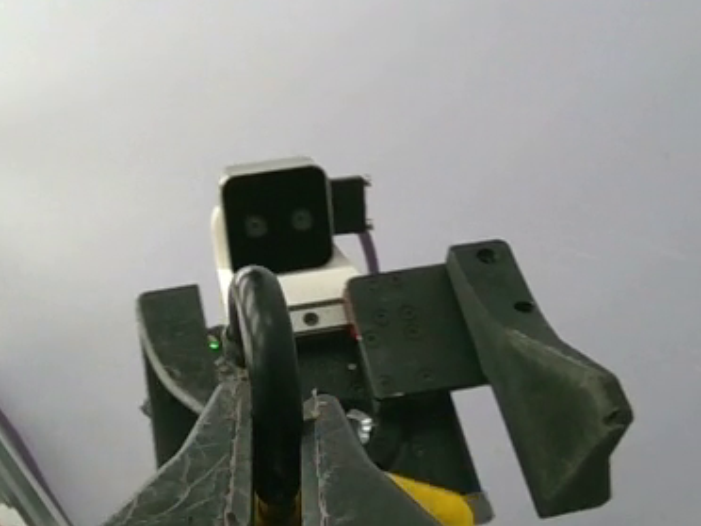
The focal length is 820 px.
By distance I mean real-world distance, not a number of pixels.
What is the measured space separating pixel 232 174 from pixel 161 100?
0.465 metres

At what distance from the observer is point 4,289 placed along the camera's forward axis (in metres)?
0.749

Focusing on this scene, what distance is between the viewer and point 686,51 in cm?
70.5

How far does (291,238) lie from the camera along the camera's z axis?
0.320 metres

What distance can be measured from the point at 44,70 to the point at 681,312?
606 mm

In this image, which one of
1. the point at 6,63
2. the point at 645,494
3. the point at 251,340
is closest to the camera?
the point at 251,340

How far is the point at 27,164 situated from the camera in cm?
75.1

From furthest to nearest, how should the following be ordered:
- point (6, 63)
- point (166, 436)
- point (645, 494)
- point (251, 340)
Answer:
1. point (6, 63)
2. point (645, 494)
3. point (166, 436)
4. point (251, 340)

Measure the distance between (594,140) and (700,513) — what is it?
1.080ft

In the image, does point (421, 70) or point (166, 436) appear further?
point (421, 70)

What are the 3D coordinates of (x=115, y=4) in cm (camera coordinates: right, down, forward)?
(-21.5, -23.5, 74.7)

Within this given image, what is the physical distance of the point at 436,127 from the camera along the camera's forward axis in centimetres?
72.1

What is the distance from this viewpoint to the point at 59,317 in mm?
744

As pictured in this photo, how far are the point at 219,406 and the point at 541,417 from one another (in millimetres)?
127

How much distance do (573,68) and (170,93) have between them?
13.87 inches

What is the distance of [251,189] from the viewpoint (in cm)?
31.1

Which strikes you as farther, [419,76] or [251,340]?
[419,76]

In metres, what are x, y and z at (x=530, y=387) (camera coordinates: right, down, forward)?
(0.052, 0.036, 0.239)

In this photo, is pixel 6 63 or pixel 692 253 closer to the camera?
pixel 692 253

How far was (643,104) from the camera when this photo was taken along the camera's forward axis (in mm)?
707

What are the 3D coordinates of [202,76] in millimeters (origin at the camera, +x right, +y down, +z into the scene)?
(-134, -167, 739)

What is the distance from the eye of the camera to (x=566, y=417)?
0.218 metres

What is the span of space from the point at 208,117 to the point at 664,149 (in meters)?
0.393
